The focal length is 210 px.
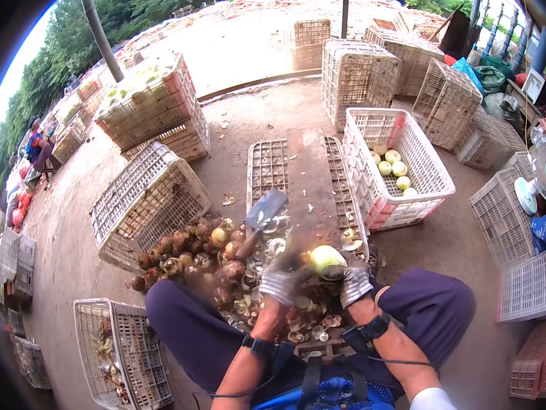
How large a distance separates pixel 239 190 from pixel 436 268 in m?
1.04

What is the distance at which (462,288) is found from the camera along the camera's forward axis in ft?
0.94

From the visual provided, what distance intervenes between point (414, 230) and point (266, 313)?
803mm

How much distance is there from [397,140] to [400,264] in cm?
67.4

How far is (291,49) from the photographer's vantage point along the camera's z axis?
1.36 metres

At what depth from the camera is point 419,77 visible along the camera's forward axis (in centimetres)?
109.3

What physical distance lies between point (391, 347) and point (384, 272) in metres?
0.54

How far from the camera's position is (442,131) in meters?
0.96

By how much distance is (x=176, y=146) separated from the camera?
3.542ft

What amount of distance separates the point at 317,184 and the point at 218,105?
1170 millimetres

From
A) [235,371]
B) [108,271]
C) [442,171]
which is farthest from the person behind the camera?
[108,271]

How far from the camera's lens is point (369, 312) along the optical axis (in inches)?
13.22

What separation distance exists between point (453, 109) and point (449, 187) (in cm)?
61.8

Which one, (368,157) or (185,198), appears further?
(185,198)

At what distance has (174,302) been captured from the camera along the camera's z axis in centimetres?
36.1

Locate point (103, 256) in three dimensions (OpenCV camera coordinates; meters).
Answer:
(-0.672, 0.183, 0.604)

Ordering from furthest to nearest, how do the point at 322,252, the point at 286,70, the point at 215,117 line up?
the point at 286,70 → the point at 215,117 → the point at 322,252

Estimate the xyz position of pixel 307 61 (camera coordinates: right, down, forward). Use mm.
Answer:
(257, -1204, 1436)

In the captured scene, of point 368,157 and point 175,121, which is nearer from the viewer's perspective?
point 368,157

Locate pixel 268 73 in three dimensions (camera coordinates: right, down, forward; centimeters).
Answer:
(-6.6, -109.7, 151.3)

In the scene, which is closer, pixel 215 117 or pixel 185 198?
pixel 185 198

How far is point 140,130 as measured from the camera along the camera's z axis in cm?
91.0

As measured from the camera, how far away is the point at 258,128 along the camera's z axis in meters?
1.25
